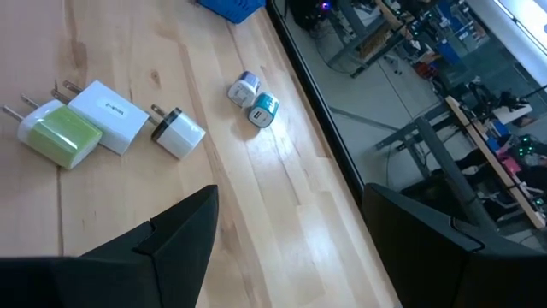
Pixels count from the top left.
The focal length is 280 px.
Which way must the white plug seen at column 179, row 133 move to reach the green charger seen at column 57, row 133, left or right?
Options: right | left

left

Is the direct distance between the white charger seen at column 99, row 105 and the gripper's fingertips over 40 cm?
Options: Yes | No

No

